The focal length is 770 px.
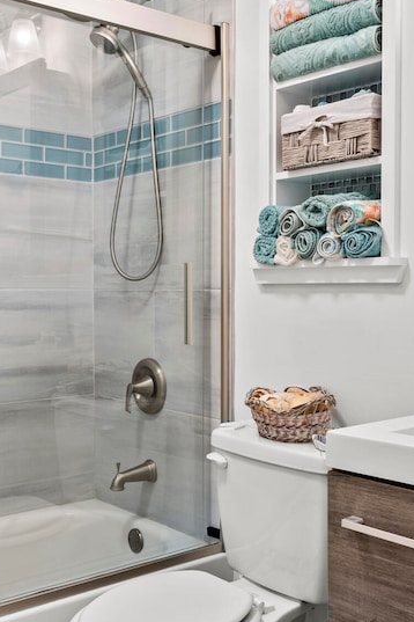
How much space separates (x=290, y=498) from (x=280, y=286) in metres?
0.67

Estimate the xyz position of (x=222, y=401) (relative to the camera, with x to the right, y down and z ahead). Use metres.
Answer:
(0.05, 0.28, 2.34)

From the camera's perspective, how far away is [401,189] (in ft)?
5.94

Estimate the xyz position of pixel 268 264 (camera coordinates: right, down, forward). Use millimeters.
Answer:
(171, -126, 2117)

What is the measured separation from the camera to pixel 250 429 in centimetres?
193

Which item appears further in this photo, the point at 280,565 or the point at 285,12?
the point at 285,12

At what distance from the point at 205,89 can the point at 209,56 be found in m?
0.10

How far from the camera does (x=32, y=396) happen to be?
2.07 m

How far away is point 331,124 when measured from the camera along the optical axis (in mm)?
1951

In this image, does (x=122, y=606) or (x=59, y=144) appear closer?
(x=122, y=606)

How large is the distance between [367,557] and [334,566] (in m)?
0.09

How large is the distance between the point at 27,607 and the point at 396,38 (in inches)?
64.3

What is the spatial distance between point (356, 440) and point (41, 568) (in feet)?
3.52

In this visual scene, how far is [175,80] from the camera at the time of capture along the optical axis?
2316 millimetres

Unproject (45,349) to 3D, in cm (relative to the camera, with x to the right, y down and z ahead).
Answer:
(-44, 11, 211)

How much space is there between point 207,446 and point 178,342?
0.34 m

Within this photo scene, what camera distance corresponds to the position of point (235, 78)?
2.32 m

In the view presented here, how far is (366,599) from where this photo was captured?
4.25 feet

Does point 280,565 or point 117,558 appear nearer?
point 280,565

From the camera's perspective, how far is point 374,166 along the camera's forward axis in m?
1.88

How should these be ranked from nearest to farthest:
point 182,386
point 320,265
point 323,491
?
point 323,491 → point 320,265 → point 182,386

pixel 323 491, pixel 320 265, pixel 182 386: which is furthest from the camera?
pixel 182 386

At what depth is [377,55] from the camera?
6.07 feet
